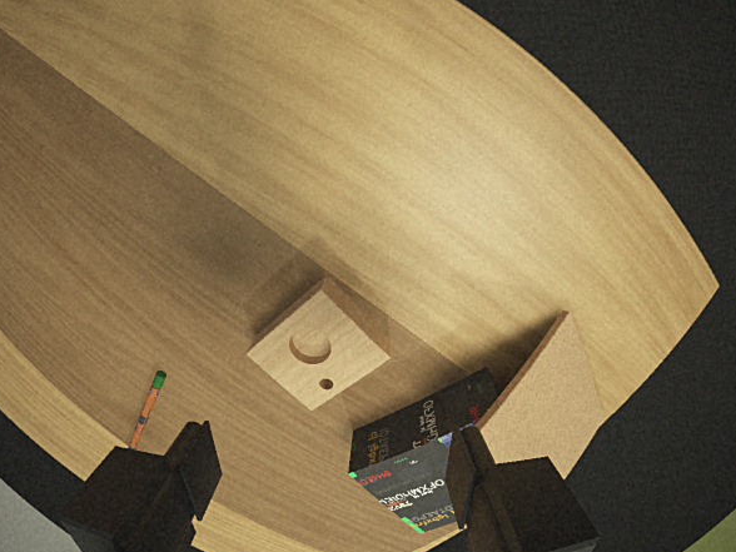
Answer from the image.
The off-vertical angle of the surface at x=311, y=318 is 90°.
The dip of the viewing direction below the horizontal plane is 69°.
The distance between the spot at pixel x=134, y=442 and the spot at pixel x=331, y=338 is 230 millimeters.
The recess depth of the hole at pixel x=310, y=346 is 8 millimeters.
